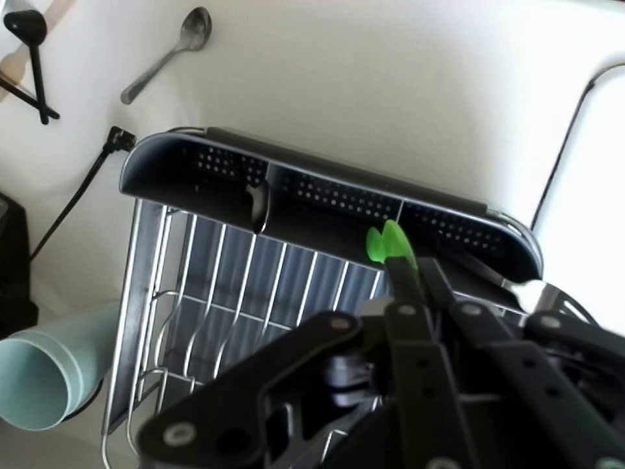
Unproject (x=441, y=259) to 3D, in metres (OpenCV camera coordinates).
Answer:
(0.098, 0.019, 0.362)

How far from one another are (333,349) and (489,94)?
38.6 cm

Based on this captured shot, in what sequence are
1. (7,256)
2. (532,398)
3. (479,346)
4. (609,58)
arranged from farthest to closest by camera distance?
(7,256)
(609,58)
(479,346)
(532,398)

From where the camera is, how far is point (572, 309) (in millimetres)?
315

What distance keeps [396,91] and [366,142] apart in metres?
0.05

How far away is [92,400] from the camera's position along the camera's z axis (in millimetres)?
569

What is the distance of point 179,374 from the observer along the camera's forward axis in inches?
19.96

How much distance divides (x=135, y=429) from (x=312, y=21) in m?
0.45

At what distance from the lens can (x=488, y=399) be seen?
9.6 cm

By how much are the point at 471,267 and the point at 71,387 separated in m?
0.35

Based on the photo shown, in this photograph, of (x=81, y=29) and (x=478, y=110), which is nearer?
(x=478, y=110)

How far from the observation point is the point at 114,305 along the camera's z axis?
538 millimetres

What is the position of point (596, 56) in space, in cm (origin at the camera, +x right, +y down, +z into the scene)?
(24.4, -15.3, 40.5)

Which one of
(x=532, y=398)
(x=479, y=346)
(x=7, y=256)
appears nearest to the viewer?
(x=532, y=398)

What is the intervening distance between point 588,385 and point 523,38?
1.271 feet

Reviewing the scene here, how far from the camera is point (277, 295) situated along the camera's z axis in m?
0.47

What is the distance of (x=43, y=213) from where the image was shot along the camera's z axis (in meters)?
0.56

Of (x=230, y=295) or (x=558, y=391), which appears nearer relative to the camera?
(x=558, y=391)

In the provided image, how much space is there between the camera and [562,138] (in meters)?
0.42

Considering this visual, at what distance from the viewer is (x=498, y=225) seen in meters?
0.30

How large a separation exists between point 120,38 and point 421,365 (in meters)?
0.51

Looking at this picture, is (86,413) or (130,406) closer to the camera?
(130,406)

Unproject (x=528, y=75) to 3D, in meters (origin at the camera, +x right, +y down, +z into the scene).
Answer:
(0.192, -0.141, 0.420)
